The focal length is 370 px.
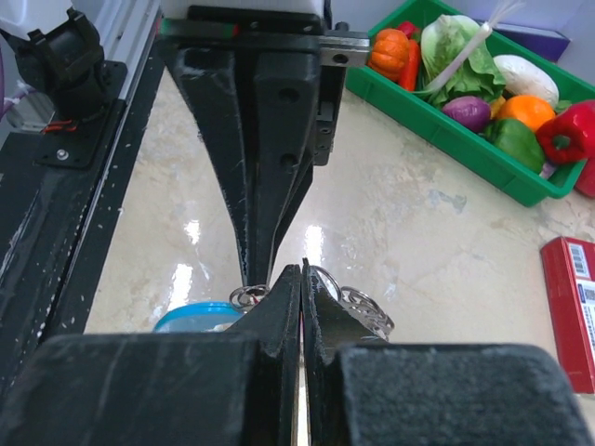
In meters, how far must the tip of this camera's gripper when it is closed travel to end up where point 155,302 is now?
0.321

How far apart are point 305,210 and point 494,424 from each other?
18.16 inches

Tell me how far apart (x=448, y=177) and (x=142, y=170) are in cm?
43.4

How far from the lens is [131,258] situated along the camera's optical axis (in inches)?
17.12

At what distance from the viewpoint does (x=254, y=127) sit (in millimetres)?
153

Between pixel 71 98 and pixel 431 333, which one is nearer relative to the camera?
pixel 431 333

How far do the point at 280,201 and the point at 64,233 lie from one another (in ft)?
1.268

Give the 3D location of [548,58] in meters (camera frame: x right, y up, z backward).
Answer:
(0.459, 0.321, -0.679)

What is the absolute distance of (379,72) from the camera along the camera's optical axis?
1.785 feet

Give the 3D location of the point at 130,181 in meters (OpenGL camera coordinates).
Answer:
(-0.231, 0.062, -0.482)

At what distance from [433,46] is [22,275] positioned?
2.082ft

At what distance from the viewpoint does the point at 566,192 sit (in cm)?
47.0

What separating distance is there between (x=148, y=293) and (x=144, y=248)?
5.7cm

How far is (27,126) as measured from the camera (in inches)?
19.46

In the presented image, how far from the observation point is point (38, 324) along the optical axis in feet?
1.274

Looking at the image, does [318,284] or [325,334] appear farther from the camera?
[318,284]

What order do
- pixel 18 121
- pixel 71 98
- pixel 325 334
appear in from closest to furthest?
pixel 325 334, pixel 71 98, pixel 18 121

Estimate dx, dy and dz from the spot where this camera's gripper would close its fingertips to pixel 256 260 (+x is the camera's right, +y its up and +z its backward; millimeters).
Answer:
(-23, 2, -36)

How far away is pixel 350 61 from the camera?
0.140 metres

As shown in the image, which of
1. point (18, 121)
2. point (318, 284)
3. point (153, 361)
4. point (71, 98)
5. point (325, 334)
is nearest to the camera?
point (153, 361)

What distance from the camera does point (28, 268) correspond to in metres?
0.413

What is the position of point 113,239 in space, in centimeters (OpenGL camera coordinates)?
(-23.3, -1.3, -44.4)

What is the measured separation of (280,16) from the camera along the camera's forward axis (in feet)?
0.426

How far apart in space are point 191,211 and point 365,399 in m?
0.466

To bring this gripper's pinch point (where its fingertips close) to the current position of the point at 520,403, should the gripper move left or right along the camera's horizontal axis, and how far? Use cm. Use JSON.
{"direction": "right", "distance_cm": 1.9}

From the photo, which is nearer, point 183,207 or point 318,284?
point 318,284

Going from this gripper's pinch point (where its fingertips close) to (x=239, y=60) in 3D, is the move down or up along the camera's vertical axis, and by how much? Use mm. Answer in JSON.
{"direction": "up", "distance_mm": 79}
